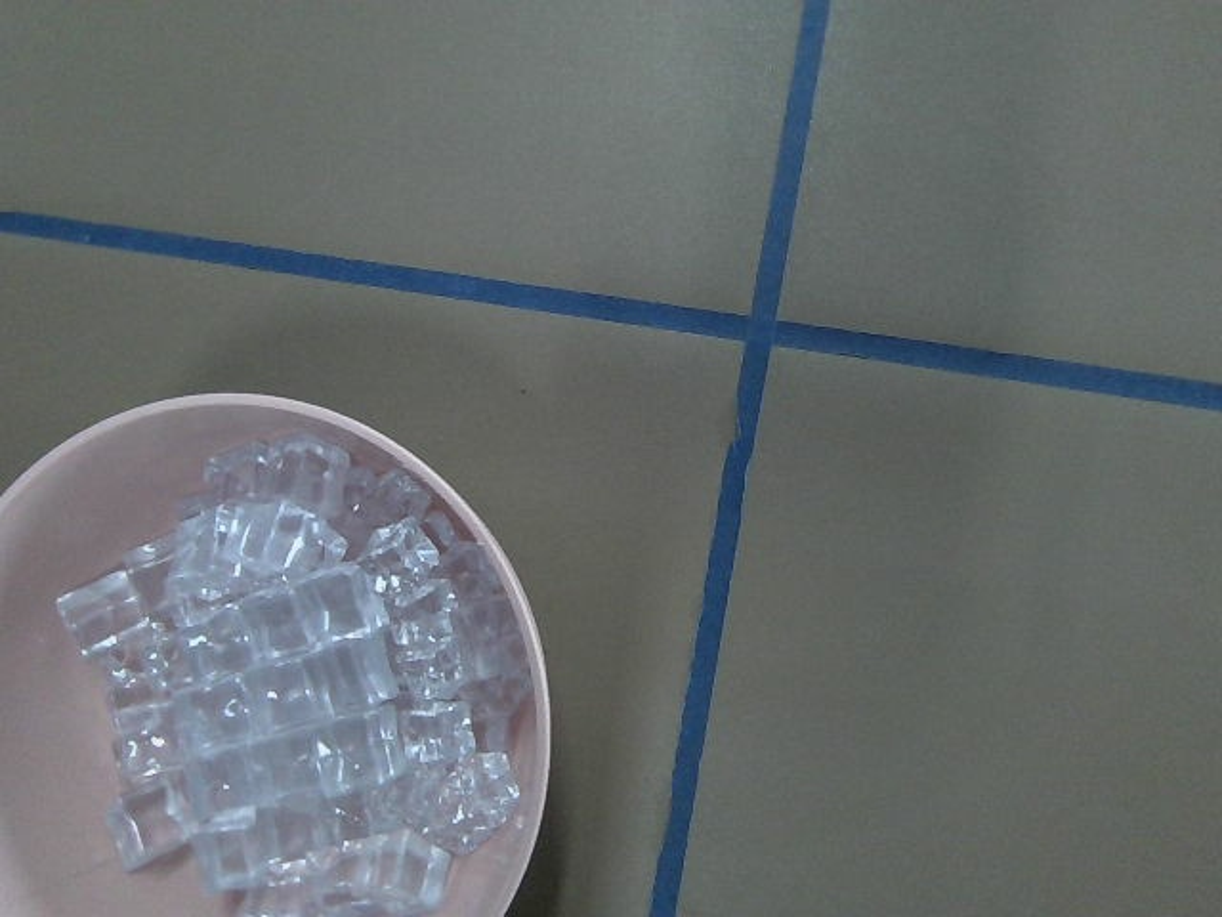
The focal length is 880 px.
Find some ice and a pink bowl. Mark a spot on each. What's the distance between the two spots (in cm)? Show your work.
Ice: pixel (146, 831), depth ≈ 31.9 cm
Pink bowl: pixel (104, 491), depth ≈ 29.9 cm
Offset in the image plane ≈ 12.4 cm
Depth offset = 31.9 - 29.9 = 2.0 cm
Total distance = √(offset in the image plane² + depth offset²) = √(12.4² + 2.0²) = 12.6 cm
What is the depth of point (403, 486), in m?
0.310
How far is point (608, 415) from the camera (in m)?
0.352
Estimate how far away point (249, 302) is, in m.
0.371
